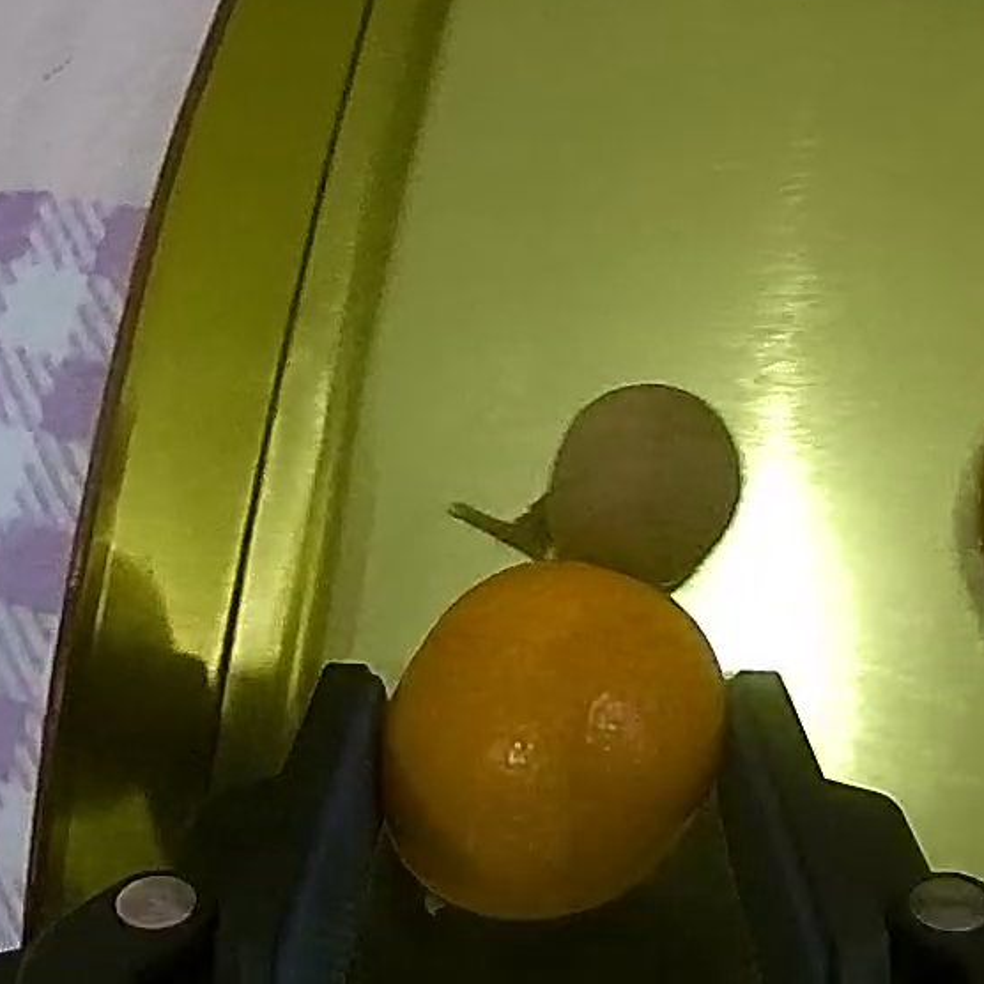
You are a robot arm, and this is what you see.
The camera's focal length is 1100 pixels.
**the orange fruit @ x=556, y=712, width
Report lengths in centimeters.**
approx. 3.4 centimeters

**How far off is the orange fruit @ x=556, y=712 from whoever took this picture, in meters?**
approx. 0.104 meters

